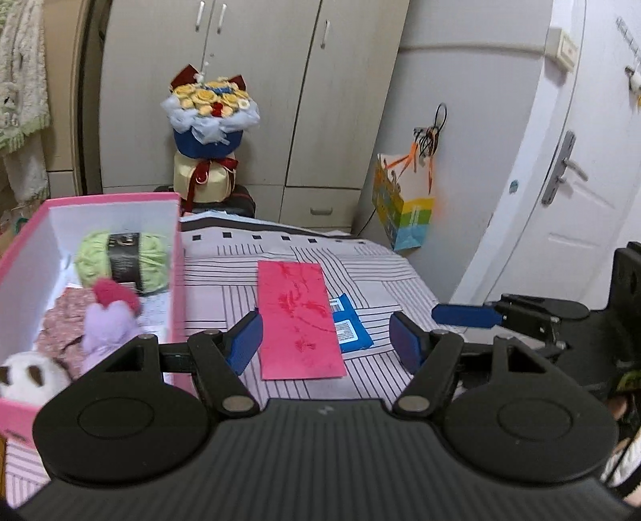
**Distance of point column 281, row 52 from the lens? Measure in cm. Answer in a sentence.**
It's roughly 83.6 cm from the lens.

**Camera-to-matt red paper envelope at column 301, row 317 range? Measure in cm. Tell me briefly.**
34.4 cm from the camera.

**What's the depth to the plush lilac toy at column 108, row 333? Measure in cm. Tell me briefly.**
Estimated at 20.1 cm.

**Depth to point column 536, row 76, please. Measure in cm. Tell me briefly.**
47.2 cm or so.

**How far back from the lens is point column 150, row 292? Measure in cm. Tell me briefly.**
Close to 33.0 cm.

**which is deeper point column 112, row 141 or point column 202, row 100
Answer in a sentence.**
It would be point column 112, row 141.

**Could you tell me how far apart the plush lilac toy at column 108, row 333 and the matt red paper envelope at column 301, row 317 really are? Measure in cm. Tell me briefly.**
Around 21.4 cm.

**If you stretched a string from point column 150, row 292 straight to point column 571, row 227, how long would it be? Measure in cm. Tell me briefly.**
Somewhere around 113.8 cm.

